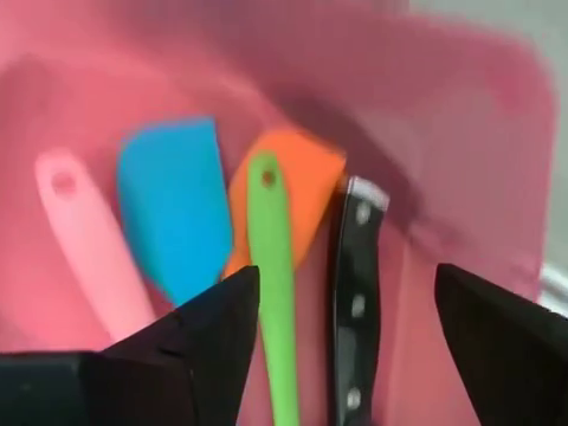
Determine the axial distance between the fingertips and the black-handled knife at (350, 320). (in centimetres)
4.4 cm
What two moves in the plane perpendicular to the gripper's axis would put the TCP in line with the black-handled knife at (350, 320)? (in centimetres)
Right: 0.4 cm, then down: 4.3 cm
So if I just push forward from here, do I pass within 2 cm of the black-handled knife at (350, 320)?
No
